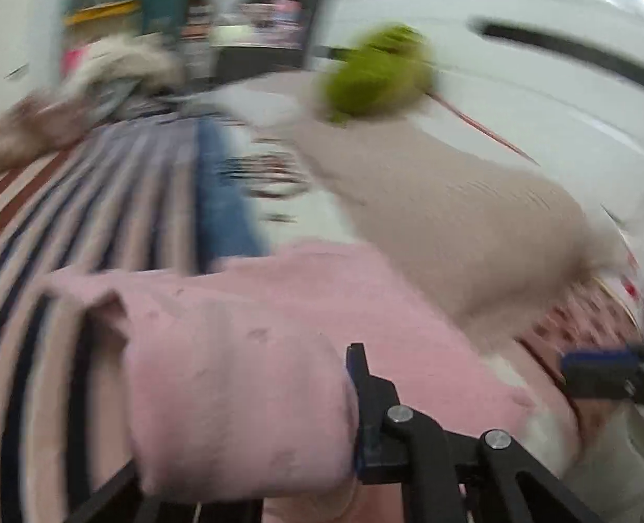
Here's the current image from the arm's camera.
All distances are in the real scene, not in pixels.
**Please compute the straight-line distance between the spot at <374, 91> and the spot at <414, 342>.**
They're about 53.6 centimetres apart.

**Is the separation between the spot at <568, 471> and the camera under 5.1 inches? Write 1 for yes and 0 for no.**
0

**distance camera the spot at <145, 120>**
Around 96.6 centimetres.

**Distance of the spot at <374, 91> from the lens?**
That's 58.1 centimetres.

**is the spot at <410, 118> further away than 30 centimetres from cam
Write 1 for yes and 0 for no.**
1

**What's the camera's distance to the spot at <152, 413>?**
I'd say 5.4 centimetres.

